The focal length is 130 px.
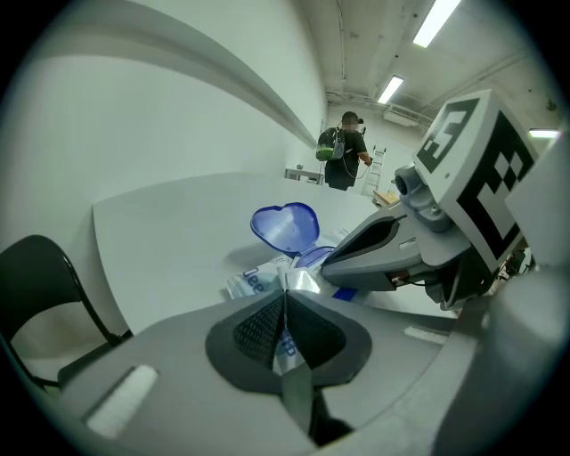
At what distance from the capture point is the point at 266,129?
115.9 cm

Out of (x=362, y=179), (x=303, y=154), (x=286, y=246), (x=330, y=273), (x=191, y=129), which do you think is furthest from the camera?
(x=362, y=179)

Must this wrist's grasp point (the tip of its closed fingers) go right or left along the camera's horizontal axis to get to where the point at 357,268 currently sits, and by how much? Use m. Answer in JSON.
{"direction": "right", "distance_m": 0.053}

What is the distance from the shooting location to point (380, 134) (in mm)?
3023

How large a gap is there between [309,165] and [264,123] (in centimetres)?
231.5

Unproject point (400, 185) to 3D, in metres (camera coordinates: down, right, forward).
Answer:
(-0.035, 0.103, 0.095)

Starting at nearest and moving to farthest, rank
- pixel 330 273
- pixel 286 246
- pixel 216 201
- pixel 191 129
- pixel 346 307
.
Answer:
pixel 346 307, pixel 330 273, pixel 286 246, pixel 216 201, pixel 191 129

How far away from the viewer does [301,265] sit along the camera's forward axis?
5.89 inches

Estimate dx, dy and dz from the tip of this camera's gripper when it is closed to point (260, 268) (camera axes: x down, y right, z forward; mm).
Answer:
(-7, -33, 27)

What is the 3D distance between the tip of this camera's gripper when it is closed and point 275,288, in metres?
0.024

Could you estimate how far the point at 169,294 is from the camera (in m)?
0.106

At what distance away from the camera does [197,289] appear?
121mm

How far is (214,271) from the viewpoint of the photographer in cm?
14.8

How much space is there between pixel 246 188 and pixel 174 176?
15.90 inches

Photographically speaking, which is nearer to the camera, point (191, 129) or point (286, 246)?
point (286, 246)

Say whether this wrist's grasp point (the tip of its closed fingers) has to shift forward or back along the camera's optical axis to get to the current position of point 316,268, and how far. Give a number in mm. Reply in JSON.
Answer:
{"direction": "forward", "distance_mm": 41}

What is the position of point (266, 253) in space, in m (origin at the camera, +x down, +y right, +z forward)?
(0.042, -0.026, 0.195)

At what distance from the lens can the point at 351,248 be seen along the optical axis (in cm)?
13.9

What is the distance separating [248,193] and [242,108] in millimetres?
831

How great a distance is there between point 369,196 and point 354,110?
265.4 centimetres

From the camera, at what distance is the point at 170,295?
0.346 feet

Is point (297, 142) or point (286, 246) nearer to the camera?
point (286, 246)

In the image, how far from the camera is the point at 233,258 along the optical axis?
17.3cm

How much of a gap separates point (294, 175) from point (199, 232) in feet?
6.658

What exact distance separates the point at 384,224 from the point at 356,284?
6.5cm

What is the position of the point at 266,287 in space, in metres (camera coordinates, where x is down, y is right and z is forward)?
(0.062, -0.018, 0.126)
